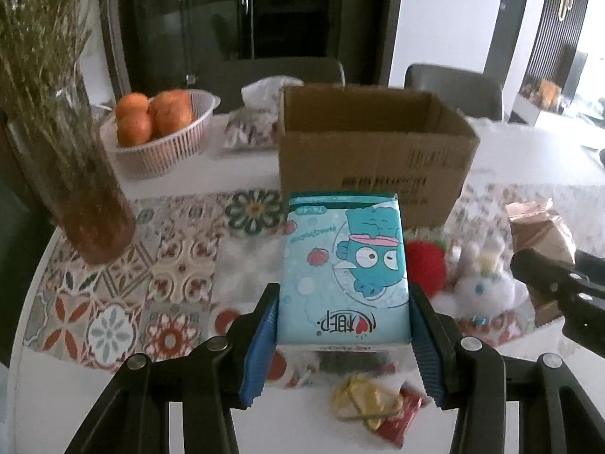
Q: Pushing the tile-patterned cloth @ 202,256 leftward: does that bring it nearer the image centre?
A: no
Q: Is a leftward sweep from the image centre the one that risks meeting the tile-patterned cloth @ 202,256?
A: yes
